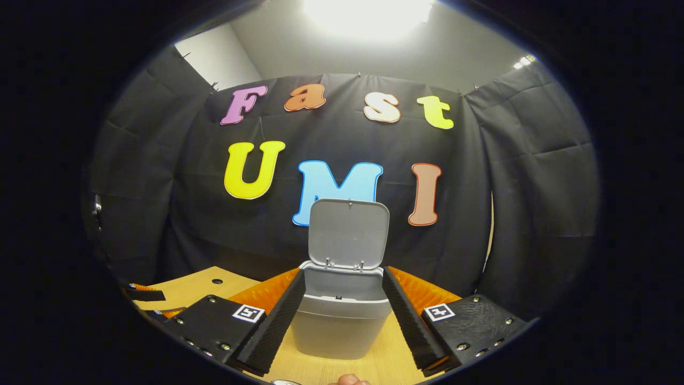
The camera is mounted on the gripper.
Pixel <346, 181> has a depth from the camera of 0.626 m.
From where the picture was taken, pixel <346, 140> is about 0.663 m away.
Seen from the camera, pixel <354, 150> lies at a depth of 0.655 m.
Comparing pixel <234, 105> and pixel <484, 248>, the smaller distance from the camera belongs to pixel <484, 248>.
The distance from the camera to pixel <216, 209> is 0.634 m.
From where the picture was taken, pixel <429, 179> is about 0.640 m away.
